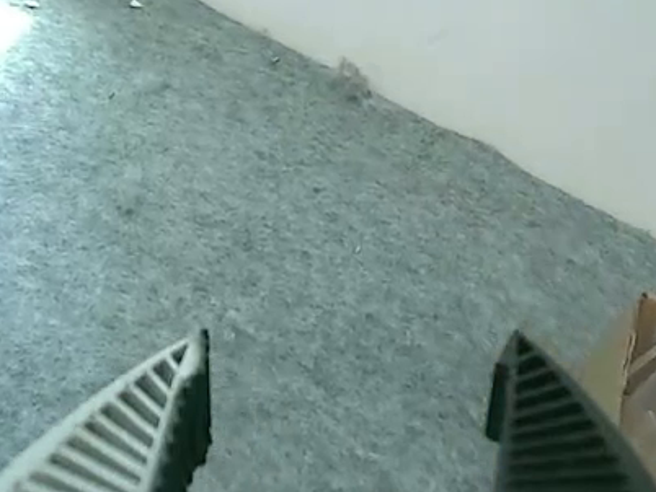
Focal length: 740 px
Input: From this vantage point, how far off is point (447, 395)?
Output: 32.4 cm.
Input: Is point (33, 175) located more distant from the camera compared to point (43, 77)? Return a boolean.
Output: False
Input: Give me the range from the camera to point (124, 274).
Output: 32.5 cm.
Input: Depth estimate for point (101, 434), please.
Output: 9.9 cm.
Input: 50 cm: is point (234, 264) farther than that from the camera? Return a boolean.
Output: False
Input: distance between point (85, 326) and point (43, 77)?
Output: 19.9 cm.
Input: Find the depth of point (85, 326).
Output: 29.7 cm.
